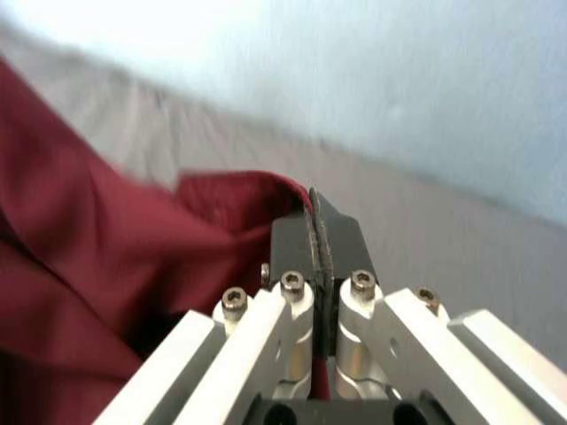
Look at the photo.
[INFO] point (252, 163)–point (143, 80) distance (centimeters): 38.0
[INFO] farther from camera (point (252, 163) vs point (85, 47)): point (85, 47)
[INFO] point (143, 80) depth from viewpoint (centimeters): 68.9
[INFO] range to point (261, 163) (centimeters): 50.6
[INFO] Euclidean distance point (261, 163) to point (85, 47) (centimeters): 61.3
